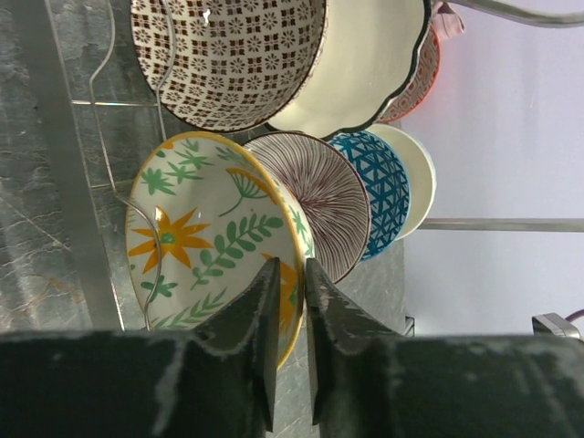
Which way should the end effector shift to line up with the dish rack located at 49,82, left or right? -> left
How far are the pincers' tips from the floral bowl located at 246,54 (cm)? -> 14.0 cm
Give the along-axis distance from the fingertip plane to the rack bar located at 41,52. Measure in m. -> 0.113 m
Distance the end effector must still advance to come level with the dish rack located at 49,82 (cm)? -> 10.4 cm
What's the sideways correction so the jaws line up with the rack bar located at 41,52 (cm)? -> left by 13.6 cm
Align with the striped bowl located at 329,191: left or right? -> right
